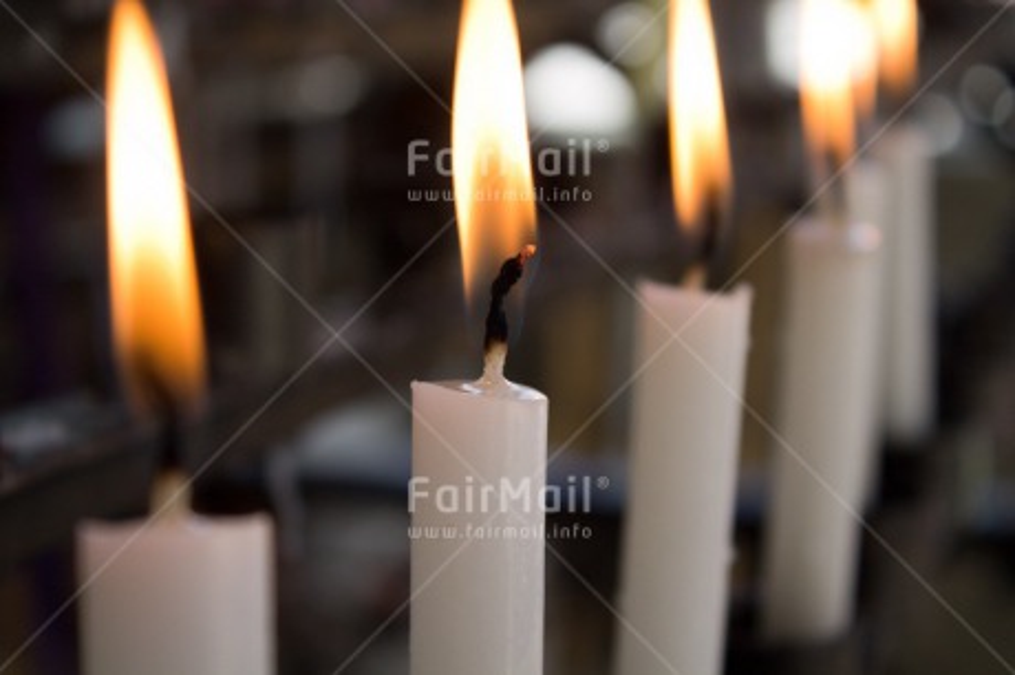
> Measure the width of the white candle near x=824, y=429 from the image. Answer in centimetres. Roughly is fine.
roughly 2 centimetres
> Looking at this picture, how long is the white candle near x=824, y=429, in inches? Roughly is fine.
roughly 4 inches
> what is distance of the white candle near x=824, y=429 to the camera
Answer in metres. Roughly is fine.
roughly 0.55 metres
